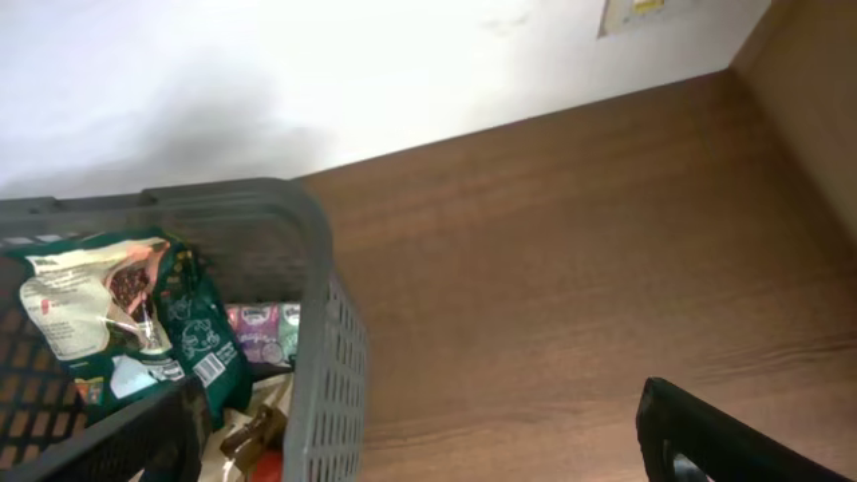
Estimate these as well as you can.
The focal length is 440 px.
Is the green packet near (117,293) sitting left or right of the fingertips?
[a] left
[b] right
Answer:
a
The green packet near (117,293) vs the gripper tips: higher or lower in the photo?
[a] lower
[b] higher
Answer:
b
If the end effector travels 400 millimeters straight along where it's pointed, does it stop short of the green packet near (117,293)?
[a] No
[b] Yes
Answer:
a
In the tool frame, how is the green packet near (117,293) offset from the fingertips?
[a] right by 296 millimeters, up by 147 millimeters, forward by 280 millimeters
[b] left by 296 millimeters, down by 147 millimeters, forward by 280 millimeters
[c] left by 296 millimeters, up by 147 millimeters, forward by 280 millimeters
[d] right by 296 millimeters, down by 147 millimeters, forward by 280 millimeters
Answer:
b
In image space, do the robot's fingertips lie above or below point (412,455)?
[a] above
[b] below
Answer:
a
